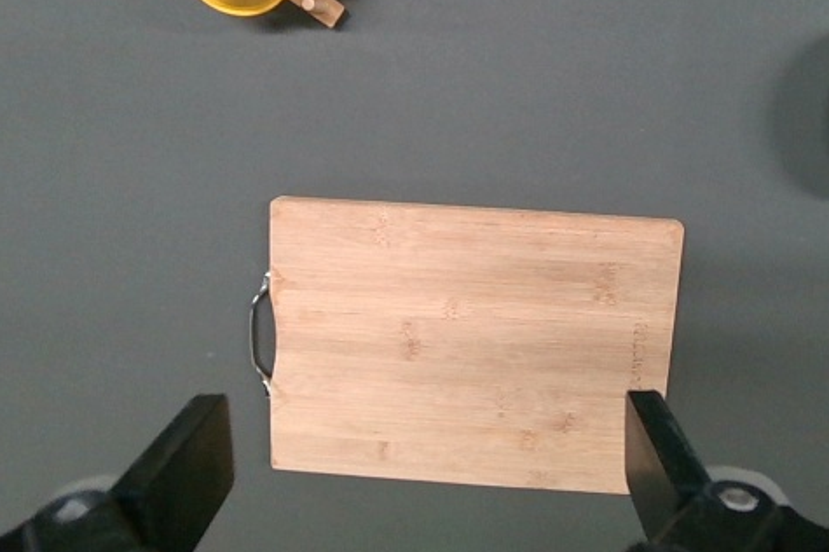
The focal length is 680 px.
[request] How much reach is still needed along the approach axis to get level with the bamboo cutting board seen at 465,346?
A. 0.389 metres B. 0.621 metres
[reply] A
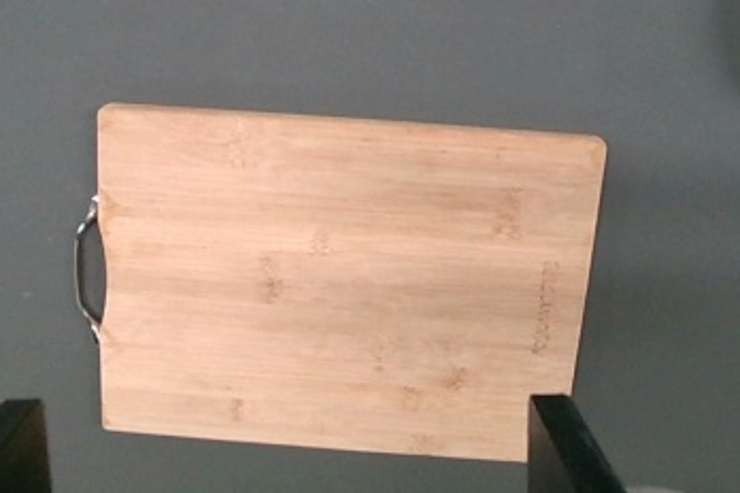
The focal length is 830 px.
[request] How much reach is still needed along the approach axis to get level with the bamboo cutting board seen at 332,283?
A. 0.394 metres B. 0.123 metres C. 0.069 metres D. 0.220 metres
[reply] A
